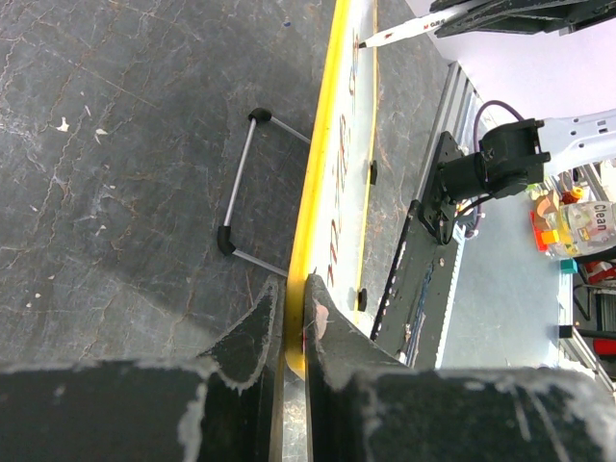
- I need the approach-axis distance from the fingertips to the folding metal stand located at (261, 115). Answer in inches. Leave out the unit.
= 10.6
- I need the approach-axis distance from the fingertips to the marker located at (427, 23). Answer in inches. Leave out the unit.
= 7.6
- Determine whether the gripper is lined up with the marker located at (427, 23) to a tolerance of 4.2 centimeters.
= Nope
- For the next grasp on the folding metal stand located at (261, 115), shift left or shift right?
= left
